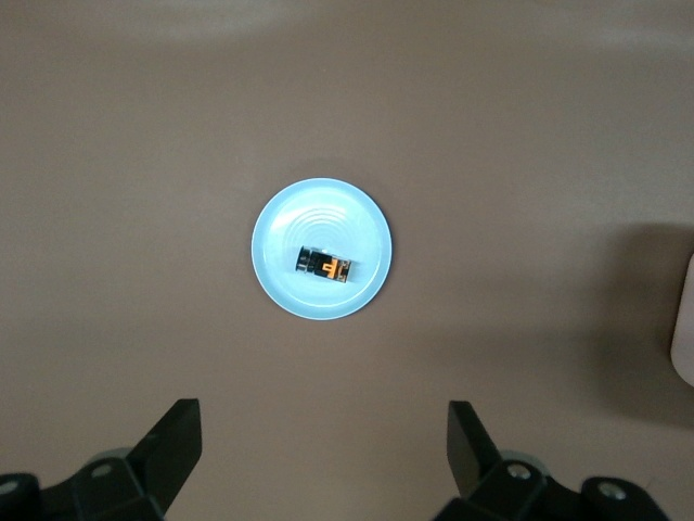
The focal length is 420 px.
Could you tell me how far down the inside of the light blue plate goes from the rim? 1.2 centimeters
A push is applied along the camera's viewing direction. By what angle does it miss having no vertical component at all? 84 deg
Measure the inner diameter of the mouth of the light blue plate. 17.2 centimeters
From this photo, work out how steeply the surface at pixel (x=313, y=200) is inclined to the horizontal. 7 deg
